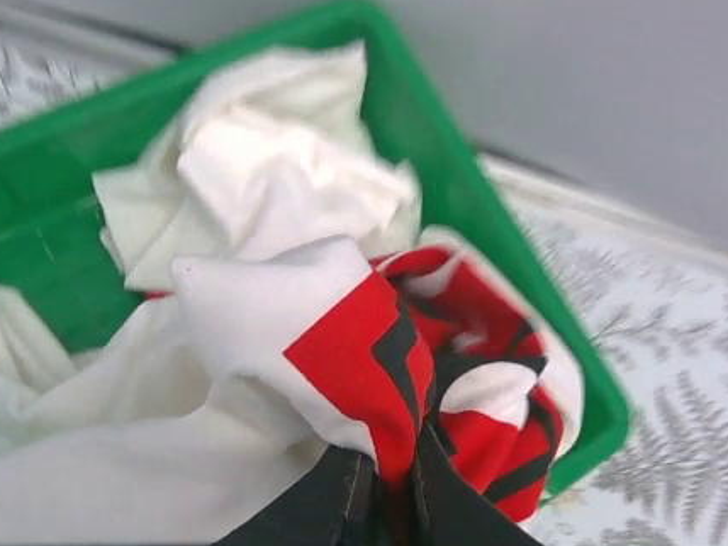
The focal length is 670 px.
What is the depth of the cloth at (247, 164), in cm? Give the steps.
Real size ~ 13.1 cm
Edges: (97, 191), (368, 144)
Size in pixels = sqrt((368 - 97)**2 + (191 - 144)**2) = 275 px
Distance from the camera = focal length * real size / size in pixels = 670 * 13.1 / 275 = 31.9 cm
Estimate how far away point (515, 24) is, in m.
0.292
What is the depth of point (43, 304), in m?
0.308
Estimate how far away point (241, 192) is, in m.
0.290
